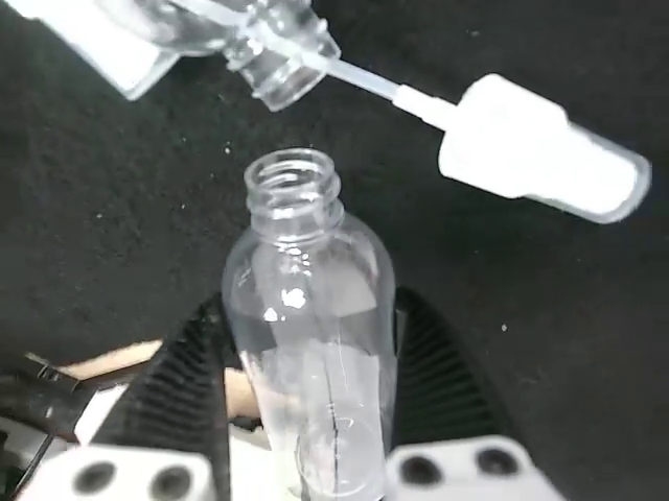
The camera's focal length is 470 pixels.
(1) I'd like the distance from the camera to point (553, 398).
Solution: About 170 millimetres.
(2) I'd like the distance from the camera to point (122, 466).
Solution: About 76 millimetres.
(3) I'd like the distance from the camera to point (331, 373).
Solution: About 119 millimetres.
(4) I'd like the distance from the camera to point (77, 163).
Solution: About 139 millimetres.
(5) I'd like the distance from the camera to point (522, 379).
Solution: About 167 millimetres.
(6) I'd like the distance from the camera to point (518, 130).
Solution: About 107 millimetres.
